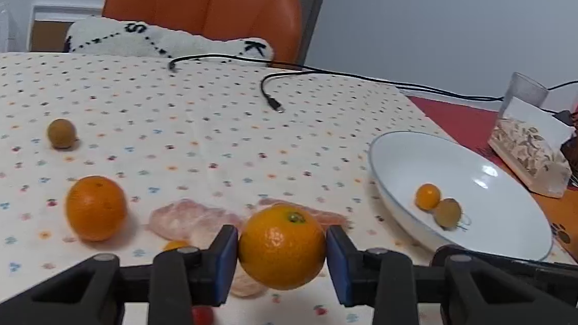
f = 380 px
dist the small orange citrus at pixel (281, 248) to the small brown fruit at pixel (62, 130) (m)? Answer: 0.238 m.
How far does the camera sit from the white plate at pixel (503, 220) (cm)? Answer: 35.3 cm.
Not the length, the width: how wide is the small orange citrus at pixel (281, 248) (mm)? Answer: 34 mm.
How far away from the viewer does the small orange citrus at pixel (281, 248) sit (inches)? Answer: 5.5 in.
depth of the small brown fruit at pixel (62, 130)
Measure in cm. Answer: 28.0 cm.
